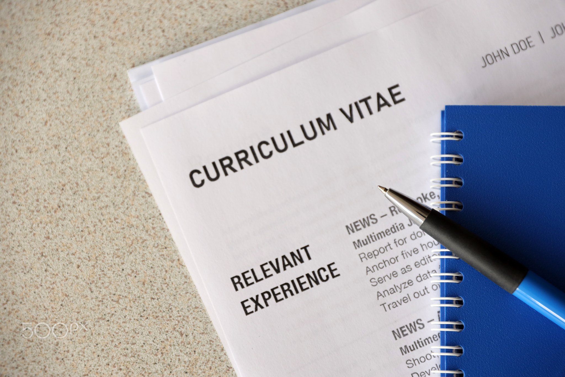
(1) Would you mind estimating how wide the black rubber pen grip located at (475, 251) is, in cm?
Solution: Approx. 0.9cm.
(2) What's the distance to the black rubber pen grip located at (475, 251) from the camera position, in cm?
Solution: Approx. 13.6cm.
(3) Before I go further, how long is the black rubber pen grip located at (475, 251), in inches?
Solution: Approx. 1.5in.
